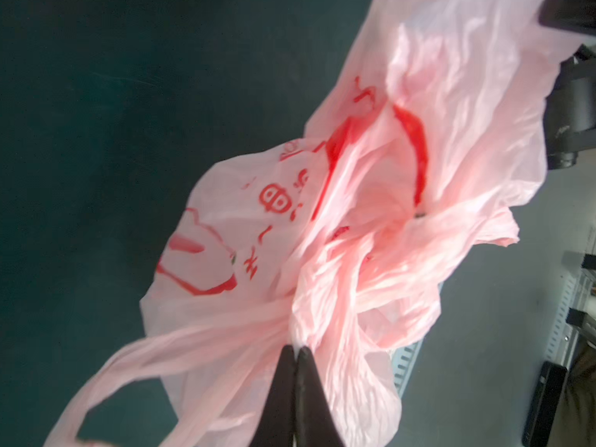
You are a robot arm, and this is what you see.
### Between point column 526, row 361 and point column 0, row 258, which is at greater depth?
Point column 526, row 361.

### camera distance: point column 243, row 27 less than point column 66, row 83?
No.

### the depth at point column 19, row 72 in metres?
0.169 metres.

### Checking: how far is point column 140, row 75 from my camera right now in metres?
0.197 metres.

### Estimate the camera's range to point column 99, row 295. (Unit: metres)
0.199 metres.

